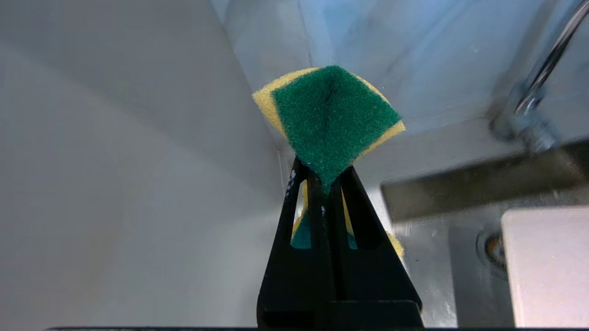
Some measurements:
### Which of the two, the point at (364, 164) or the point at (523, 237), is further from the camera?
The point at (364, 164)

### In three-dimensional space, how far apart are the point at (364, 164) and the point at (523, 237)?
0.279m

